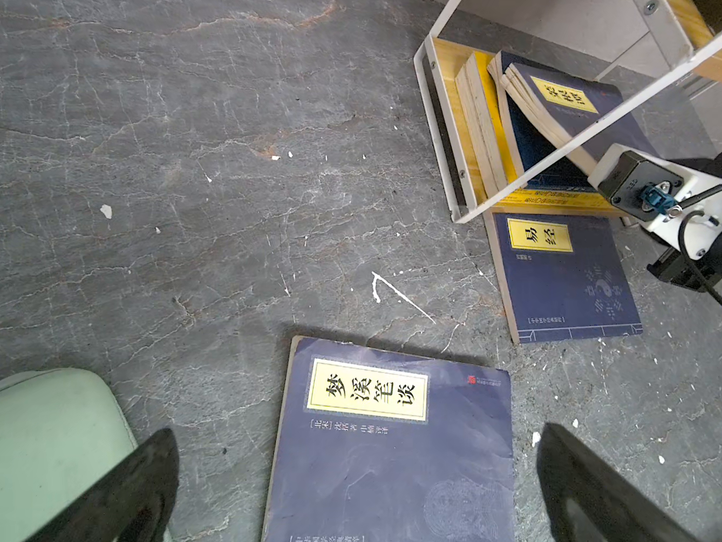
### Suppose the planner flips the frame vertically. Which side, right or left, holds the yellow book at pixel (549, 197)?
Right.

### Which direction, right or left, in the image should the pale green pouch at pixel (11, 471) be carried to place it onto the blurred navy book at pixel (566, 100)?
Right.

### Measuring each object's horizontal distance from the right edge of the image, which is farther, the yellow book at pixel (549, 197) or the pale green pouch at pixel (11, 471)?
The pale green pouch.

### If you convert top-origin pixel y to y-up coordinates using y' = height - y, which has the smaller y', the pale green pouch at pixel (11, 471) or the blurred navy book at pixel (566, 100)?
The pale green pouch.

